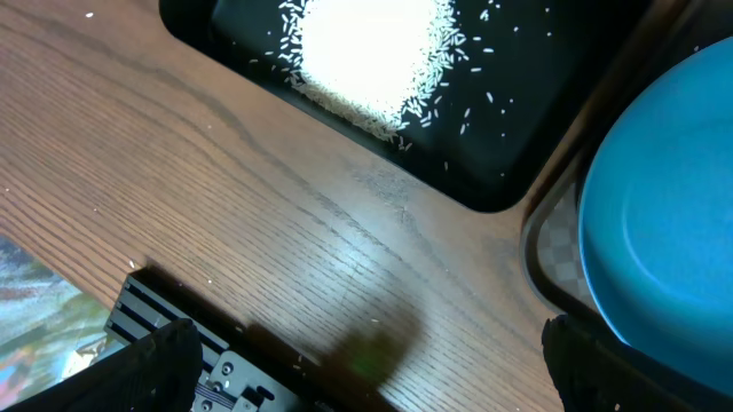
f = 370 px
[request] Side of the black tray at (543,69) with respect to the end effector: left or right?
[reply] right
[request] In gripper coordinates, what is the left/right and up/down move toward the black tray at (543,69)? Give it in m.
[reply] right: 0.114 meters / up: 0.047 meters
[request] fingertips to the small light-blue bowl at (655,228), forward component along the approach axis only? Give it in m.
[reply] 0.139 meters
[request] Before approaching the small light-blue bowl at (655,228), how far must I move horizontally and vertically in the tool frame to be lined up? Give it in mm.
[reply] right: 186 millimeters / down: 46 millimeters
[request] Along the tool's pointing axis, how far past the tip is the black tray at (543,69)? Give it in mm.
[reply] 187 millimeters
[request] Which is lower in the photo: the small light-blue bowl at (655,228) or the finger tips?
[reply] the finger tips
